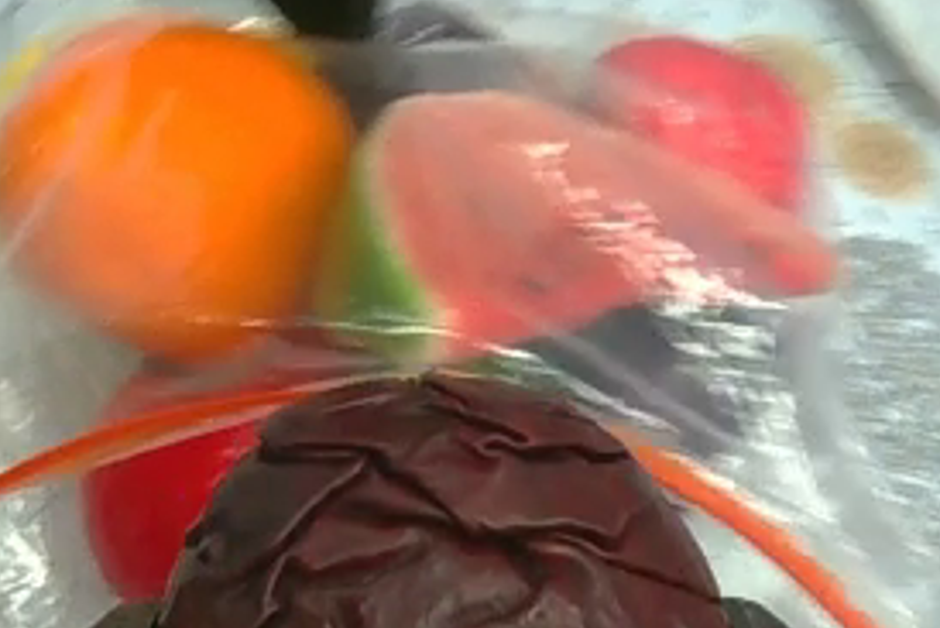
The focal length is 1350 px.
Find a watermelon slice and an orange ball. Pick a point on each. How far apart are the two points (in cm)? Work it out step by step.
Watermelon slice: at (509, 221), depth ≈ 24.9 cm
Orange ball: at (166, 173), depth ≈ 26.1 cm
Difference in the image plane ≈ 6.7 cm
Depth difference = 26.1 − 24.9 = 1.2 cm
Total distance = √(difference in the image plane² + depth difference²) = √(6.7² + 1.2²) = 6.8 cm
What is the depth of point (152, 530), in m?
0.282
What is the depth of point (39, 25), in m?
0.414
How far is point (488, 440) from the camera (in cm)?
13.5
